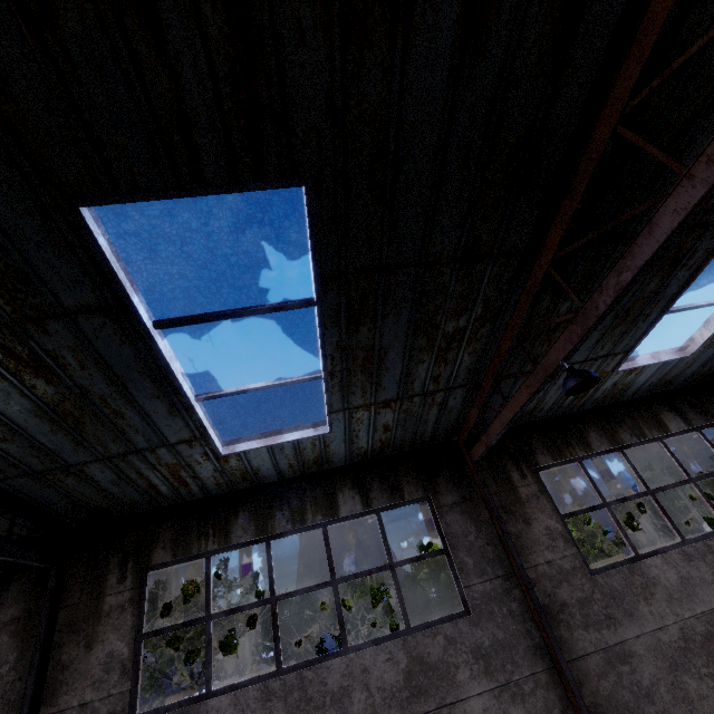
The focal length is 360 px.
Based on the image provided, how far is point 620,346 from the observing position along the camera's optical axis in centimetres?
686

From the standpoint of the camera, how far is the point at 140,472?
6016mm

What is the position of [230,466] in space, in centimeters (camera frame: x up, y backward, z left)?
(-203, -660, 234)

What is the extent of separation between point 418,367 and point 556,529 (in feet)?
15.1

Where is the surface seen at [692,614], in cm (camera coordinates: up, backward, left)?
(-457, -635, -596)

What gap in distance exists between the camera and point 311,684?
563 cm

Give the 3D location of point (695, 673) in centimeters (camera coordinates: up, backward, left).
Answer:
(-520, -587, -557)

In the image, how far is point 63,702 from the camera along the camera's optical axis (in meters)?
5.42

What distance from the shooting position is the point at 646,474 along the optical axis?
37938 mm

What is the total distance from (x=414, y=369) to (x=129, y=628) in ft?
21.0

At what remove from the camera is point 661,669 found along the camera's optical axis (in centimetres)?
588

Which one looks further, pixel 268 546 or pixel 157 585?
pixel 157 585

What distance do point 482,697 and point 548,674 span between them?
3.84 feet

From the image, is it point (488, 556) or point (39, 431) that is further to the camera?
point (488, 556)

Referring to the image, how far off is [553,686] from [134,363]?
7.94 m

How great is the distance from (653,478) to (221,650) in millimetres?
43080

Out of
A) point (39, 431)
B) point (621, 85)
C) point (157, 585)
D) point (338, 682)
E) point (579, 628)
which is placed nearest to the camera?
point (621, 85)

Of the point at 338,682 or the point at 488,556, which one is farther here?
the point at 488,556

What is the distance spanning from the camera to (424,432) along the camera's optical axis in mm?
7504

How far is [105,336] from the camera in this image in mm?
3912

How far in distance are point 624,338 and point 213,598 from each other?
24.3 metres

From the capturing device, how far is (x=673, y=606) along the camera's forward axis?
641cm

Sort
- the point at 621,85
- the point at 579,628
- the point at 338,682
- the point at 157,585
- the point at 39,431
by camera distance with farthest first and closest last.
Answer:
the point at 157,585 > the point at 579,628 > the point at 338,682 > the point at 39,431 > the point at 621,85
